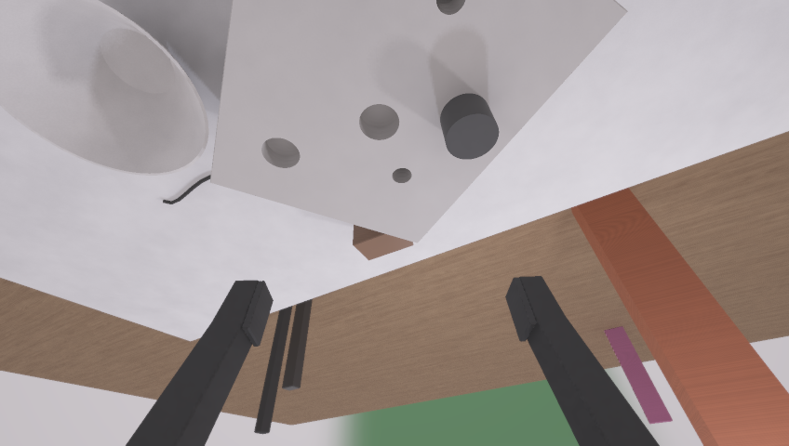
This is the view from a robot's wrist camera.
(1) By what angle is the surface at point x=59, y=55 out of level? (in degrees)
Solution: 54
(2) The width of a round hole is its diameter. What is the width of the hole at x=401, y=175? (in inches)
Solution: 0.6
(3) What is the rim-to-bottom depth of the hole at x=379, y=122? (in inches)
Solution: 0.6
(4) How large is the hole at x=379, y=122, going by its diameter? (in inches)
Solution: 1.0
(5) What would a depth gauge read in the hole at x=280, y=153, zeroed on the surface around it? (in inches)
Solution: 0.5
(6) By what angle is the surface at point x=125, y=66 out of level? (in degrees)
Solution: 0
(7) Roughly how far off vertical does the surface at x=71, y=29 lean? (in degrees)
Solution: 37
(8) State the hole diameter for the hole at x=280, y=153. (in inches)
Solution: 0.9
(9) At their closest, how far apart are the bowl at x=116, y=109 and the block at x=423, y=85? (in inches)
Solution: 0.4
